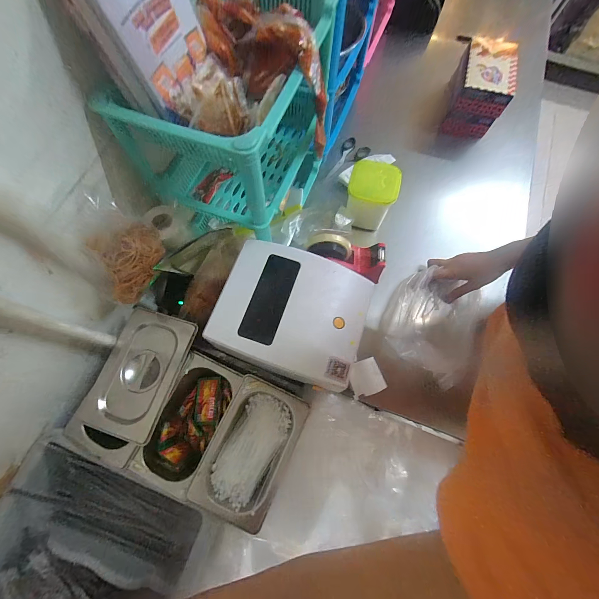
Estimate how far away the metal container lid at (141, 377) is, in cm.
42.4
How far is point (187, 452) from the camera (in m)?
0.40
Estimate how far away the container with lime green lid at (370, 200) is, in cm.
58.7
